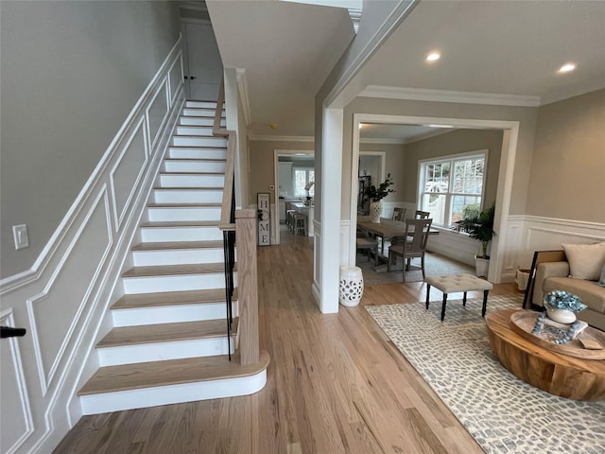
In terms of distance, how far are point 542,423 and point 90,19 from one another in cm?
408

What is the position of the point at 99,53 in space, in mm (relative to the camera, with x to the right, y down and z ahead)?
(-1571, -1344, 2023)

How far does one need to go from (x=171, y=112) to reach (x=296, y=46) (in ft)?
7.40

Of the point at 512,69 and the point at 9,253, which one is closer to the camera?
the point at 9,253

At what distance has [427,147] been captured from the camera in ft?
19.6

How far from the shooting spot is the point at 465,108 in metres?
3.36

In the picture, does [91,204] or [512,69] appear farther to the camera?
[512,69]

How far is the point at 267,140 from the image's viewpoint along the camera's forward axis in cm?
610

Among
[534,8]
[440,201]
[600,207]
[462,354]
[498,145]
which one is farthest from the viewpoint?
[440,201]

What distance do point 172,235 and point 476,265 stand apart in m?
4.43

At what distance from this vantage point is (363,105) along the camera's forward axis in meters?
3.15

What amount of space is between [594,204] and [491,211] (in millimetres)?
1116

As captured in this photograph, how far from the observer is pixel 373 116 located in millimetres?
3156

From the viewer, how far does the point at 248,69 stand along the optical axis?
2.69 metres

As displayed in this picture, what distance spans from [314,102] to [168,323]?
313cm

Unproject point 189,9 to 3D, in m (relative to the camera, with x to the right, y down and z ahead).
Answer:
(-2.02, -3.88, 4.68)

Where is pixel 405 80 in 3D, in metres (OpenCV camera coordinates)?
(1.11, -1.58, 2.83)

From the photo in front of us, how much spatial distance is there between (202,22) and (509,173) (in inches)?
228

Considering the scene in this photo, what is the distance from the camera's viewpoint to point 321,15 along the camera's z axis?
1.81m

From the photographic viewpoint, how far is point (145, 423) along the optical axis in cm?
161

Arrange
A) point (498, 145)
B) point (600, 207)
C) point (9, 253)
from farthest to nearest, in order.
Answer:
point (498, 145) → point (600, 207) → point (9, 253)

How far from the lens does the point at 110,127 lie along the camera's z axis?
213 cm

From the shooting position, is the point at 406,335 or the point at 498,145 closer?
the point at 406,335
